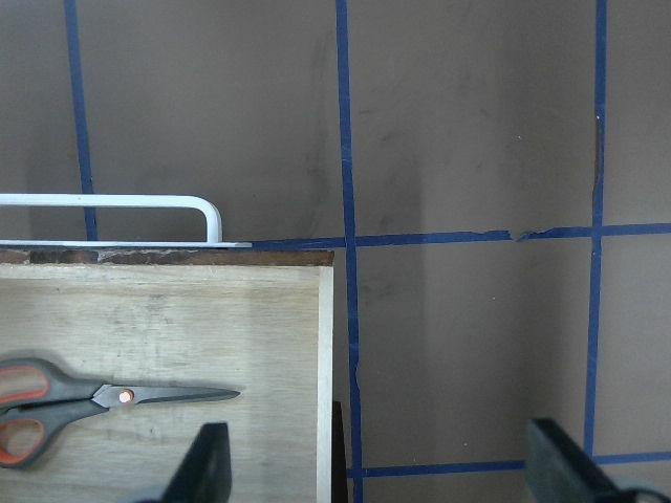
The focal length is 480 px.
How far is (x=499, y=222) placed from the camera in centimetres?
46.8

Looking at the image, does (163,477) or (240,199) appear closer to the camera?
(163,477)

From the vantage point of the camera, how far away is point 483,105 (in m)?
0.45

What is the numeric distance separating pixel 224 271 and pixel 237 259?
2.5 cm

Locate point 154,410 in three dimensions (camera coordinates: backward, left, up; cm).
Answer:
(-35.9, 13.8, -12.0)

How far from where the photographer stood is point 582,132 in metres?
0.46

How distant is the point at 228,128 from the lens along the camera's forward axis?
1.480 feet

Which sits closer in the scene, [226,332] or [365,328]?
[226,332]

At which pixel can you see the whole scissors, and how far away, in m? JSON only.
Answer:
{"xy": [116, 402], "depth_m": 0.354}

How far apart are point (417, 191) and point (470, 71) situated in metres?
0.12

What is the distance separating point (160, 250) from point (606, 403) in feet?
1.51

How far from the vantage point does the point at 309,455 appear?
364mm

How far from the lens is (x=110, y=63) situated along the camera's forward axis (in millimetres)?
441

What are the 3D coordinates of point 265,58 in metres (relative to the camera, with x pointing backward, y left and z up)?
(-0.443, 0.069, 0.174)

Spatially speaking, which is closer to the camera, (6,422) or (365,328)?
(6,422)

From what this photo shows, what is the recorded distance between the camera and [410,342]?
0.48 m

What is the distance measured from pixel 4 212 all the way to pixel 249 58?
0.27 m

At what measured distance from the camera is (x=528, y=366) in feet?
1.60
